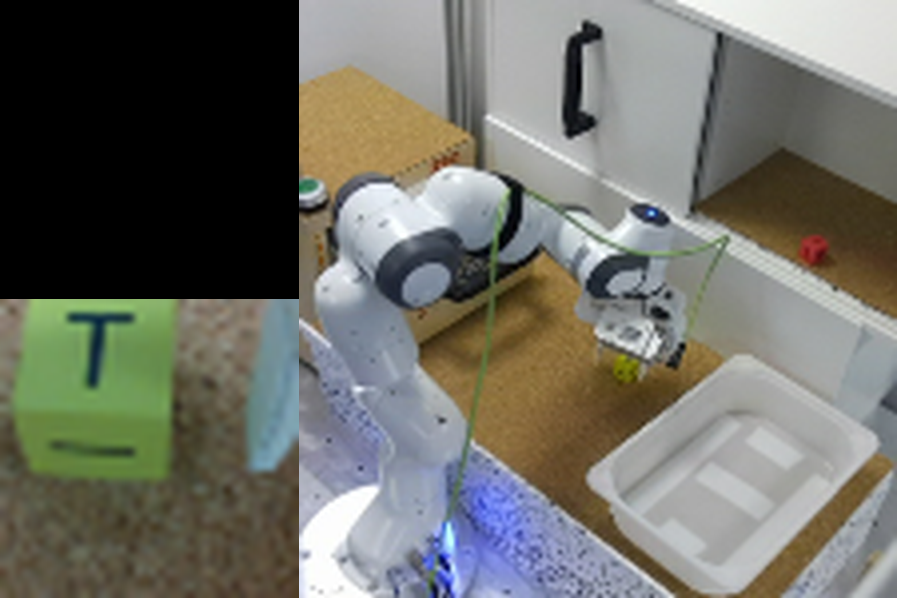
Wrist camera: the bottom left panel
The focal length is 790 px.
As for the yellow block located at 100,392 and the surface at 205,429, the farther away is the surface at 205,429.
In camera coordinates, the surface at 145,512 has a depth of 19.1 centimeters.
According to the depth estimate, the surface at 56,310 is 17.6 centimeters from the camera.
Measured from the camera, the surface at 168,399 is 16.5 centimeters away.
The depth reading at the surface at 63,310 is 17.6 centimeters.
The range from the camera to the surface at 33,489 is 19.3 centimeters.
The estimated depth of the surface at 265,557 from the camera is 18.6 centimeters.
